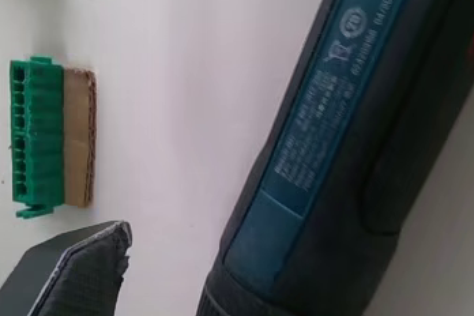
Input: Find the true width of the green screw holder at <36, 79>. Answer in m.
Output: approximately 0.015 m
Input: I want to know how far the green screw holder at <36, 79> is from the camera. Answer in m.
Output: approximately 0.165 m
Input: wondering how long the green screw holder at <36, 79> is
Answer in m.
Output: approximately 0.050 m
